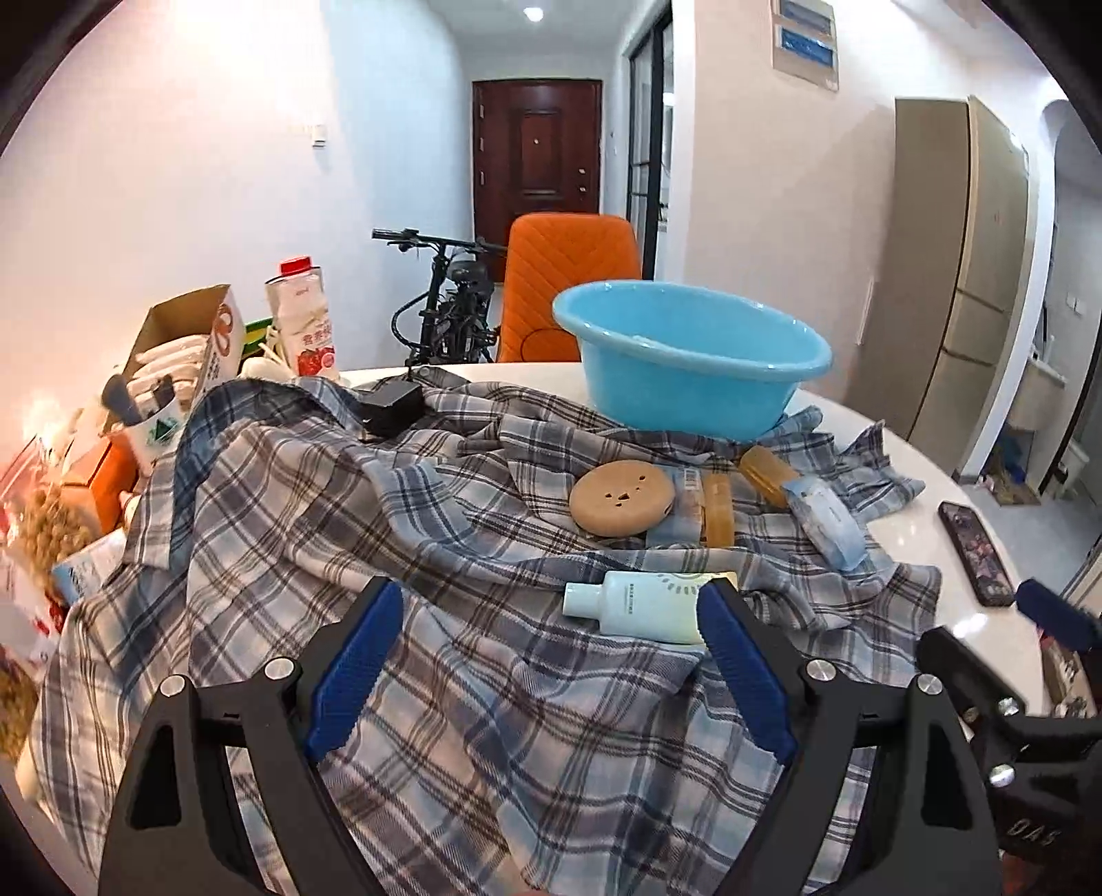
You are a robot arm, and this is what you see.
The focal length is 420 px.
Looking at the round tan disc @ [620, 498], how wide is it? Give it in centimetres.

7.8

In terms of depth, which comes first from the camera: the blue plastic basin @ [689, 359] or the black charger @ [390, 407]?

blue plastic basin

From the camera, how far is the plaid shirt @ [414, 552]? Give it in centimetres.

28.5

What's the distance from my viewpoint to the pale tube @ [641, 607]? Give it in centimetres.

23.7

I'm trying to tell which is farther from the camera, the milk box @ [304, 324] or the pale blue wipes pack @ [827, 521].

milk box

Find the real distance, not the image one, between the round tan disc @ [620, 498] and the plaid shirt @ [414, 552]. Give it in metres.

0.155

